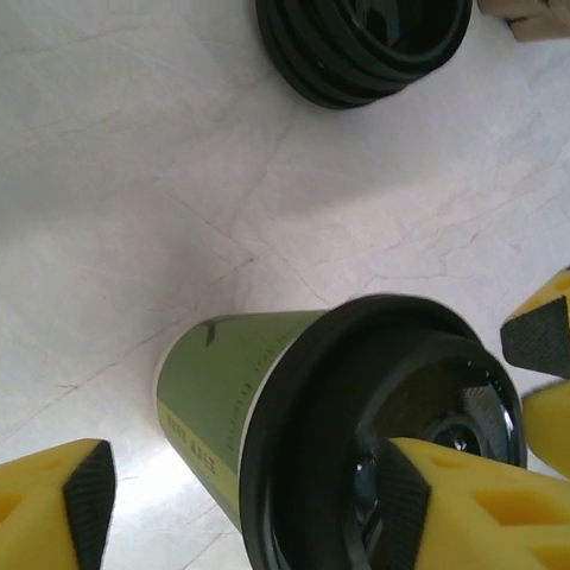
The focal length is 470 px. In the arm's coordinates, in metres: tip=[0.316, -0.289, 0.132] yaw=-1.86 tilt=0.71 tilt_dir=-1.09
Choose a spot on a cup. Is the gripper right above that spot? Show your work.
Cup: at (219, 398)
Spot straight below the gripper: (98, 379)
Gap right in the picture ≈ 0.014 m
Gap up in the picture ≈ 0.004 m
Picture right, in the arm's axes = (cos(yaw), sin(yaw)) = (cos(-1.86), sin(-1.86)) = (-0.285, -0.958)
Picture up, in the arm's axes = (-sin(yaw), cos(yaw)) = (0.958, -0.285)
Move = gap right · picture right + gap up · picture up = 0.014 · (-0.285, -0.958) + 0.004 · (0.958, -0.285) = (0.000, -0.015) m
New position = tip + move = (0.316, -0.289) + (0.000, -0.015) = (0.316, -0.304) m
Length of the move = √(0.000² + (-0.015)²) = 0.015 m
Lined up (within 0.02 m)? 0.015 < 0.02, so yes
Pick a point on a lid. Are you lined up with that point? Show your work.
Lid: at (343, 404)
Spot straight below the gripper: (98, 379)
Gap right in the picture ≈ 0.020 m
Gap up in the picture ≈ 0.010 m (as if seen from straight overhead; perspective puts the point's pixel below the landing spot)
Picture right, in the arm's axes = (cos(yaw), sin(yaw)) = (cos(-1.86), sin(-1.86)) = (-0.285, -0.958)
Picture up, in the arm's axes = (-sin(yaw), cos(yaw)) = (0.958, -0.285)
Move = gap right · picture right + gap up · picture up = 0.020 · (-0.285, -0.958) + 0.010 · (0.958, -0.285) = (0.004, -0.022) m
New position = tip + move = (0.316, -0.289) + (0.004, -0.022) = (0.320, -0.311) m
Length of the move = √(0.004² + (-0.022)²) = 0.022 m
Lined up (within 0.02 m)? 0.022 ≥ 0.02, so no
